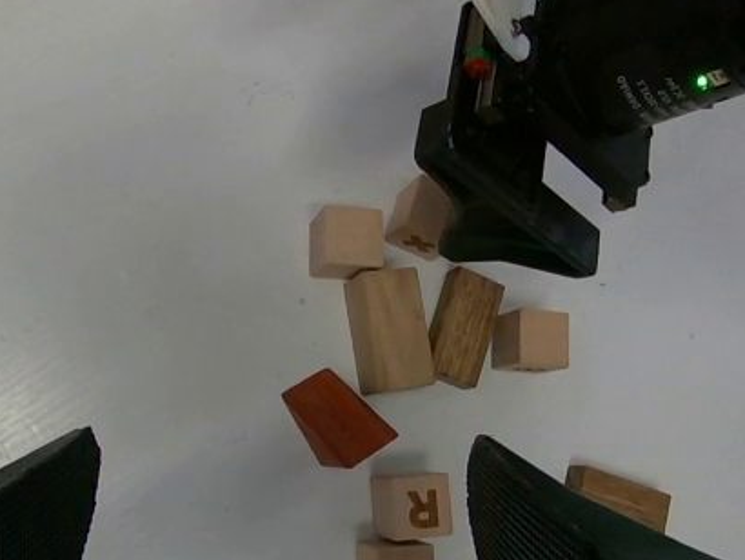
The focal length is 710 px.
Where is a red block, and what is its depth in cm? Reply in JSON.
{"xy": [338, 415], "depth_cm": 34.3}
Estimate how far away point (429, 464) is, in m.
0.376
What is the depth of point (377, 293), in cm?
34.7
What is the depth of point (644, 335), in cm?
42.2
